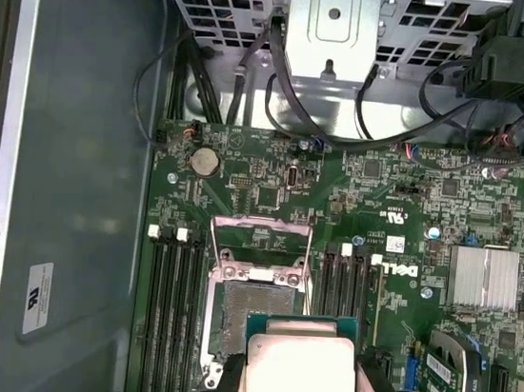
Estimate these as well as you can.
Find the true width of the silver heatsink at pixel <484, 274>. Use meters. 0.046 m
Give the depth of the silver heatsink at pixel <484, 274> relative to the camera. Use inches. 10.4 in
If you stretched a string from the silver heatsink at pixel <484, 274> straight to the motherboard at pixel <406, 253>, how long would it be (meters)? 0.055 m
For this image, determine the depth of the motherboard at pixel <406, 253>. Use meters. 0.277 m
